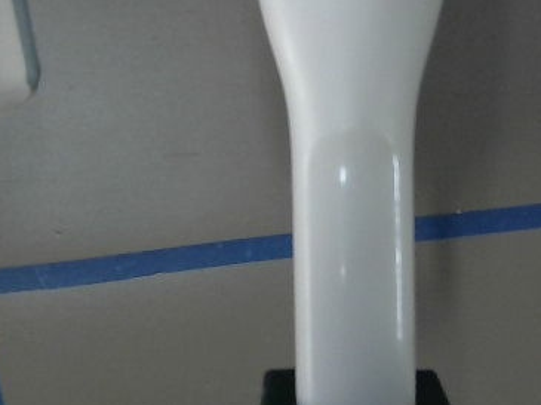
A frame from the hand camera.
**Question:** If I drew a straight line from point (61, 358) to point (85, 74), how long would it be?
A) 33.1 cm B) 10.9 cm C) 19.0 cm D) 6.2 cm
**Answer:** B)

**Question:** Along the viewing direction, how far away is point (183, 343)?
A) 26.5 cm B) 16.0 cm
**Answer:** A)

**Question:** Depth to point (522, 364), please.
A) 27.7 cm B) 43.1 cm C) 17.8 cm
**Answer:** A)

**Question:** depth from camera for point (61, 358)
A) 213.1 cm B) 106.4 cm C) 53.1 cm D) 26.5 cm
**Answer:** D)

